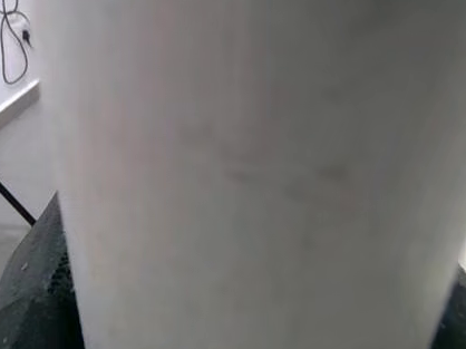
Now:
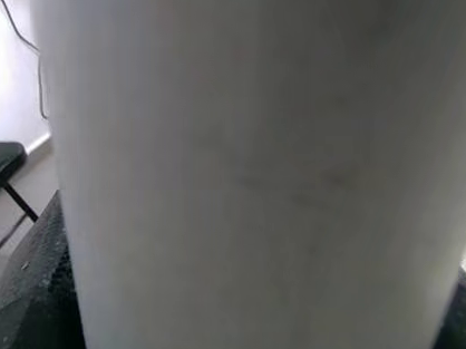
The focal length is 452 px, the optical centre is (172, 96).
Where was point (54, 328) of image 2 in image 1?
on the gripper
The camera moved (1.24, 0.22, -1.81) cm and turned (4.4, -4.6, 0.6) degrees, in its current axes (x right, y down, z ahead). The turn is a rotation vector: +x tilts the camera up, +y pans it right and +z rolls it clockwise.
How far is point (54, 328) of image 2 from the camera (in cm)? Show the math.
Match in image 1: it moves with the camera, so can't triangulate
Depth ≈ 6.0 cm
